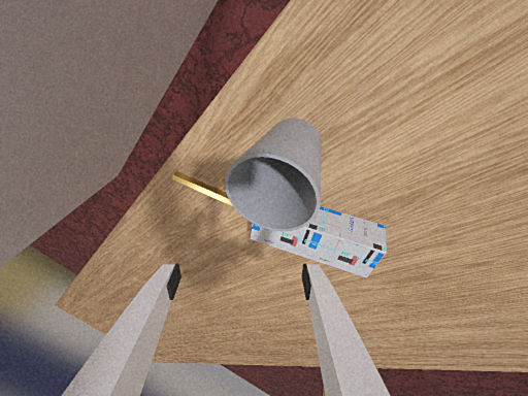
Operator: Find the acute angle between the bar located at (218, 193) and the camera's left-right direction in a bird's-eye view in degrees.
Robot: roughly 16°
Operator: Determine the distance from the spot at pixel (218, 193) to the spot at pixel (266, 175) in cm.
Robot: roughly 11.1 cm
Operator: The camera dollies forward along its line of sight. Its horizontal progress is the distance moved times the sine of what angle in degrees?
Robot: roughly 45°
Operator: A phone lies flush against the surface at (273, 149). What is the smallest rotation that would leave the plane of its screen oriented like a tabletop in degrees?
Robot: roughly 83°
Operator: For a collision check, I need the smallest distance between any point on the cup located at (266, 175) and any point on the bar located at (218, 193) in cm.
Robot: roughly 8.8 cm
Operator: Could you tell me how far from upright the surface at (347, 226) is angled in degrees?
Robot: roughly 0°
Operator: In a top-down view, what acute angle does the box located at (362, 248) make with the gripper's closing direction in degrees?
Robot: roughly 6°
